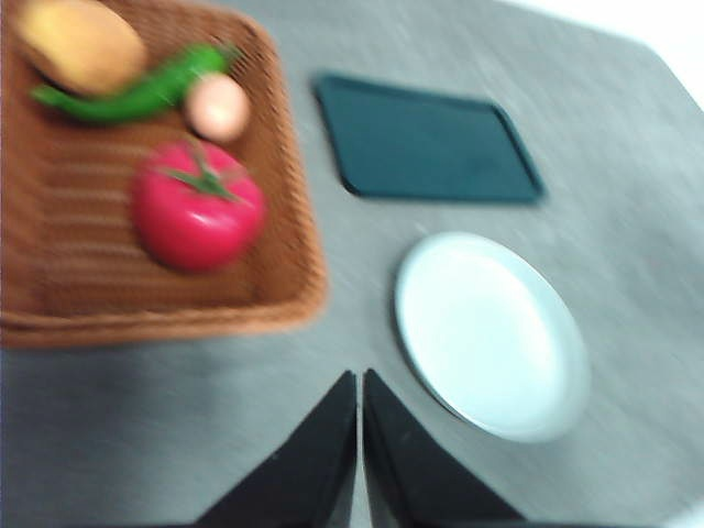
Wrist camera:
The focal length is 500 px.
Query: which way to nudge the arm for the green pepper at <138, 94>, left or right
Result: Should be left.
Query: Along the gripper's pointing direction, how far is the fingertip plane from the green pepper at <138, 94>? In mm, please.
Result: 294 millimeters in the pointing direction.
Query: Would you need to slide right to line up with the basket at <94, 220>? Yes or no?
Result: No
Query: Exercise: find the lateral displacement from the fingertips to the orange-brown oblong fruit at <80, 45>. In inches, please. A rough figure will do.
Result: Just about 7 inches to the left.
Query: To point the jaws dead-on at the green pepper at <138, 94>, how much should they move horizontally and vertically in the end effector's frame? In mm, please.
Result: The gripper should go 168 millimeters to the left and 59 millimeters up.
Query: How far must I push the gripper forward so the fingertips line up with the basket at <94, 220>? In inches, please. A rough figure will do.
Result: 9 inches from the fingertips.
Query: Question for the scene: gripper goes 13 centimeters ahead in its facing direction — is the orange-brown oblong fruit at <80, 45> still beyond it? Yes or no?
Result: Yes
